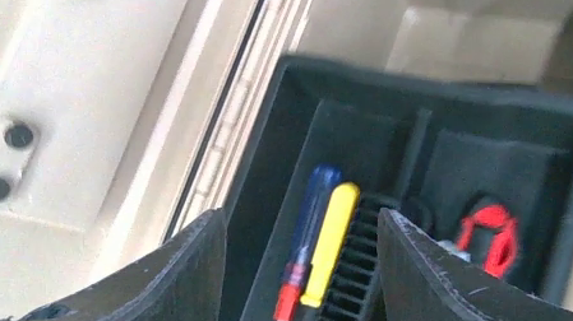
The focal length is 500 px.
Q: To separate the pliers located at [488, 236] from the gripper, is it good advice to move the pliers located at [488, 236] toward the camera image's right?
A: yes
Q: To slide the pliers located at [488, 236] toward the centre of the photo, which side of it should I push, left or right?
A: right
